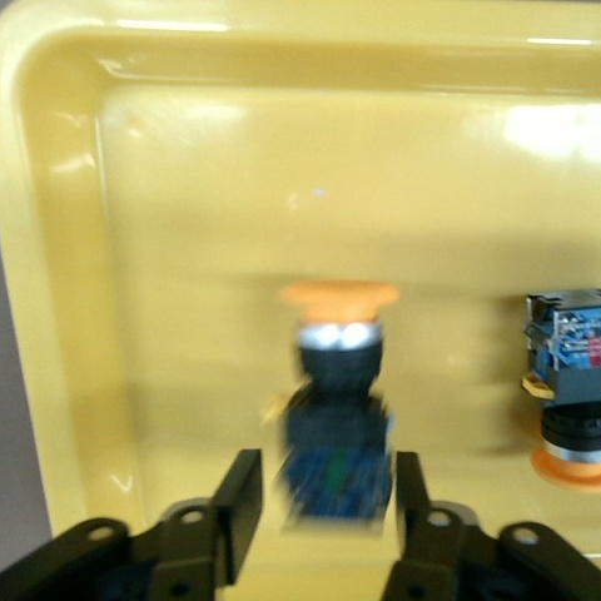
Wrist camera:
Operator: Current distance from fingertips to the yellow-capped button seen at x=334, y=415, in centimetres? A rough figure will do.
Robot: roughly 2 cm
